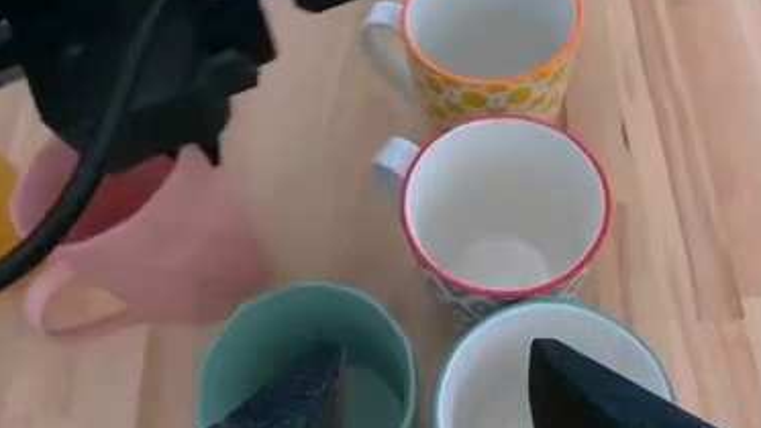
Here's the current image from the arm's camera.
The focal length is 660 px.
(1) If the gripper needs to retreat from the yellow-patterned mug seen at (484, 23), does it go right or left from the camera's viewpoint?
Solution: left
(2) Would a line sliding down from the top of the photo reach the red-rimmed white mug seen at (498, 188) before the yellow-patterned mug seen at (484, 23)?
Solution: no
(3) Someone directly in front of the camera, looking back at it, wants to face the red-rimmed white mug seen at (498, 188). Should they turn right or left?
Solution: left
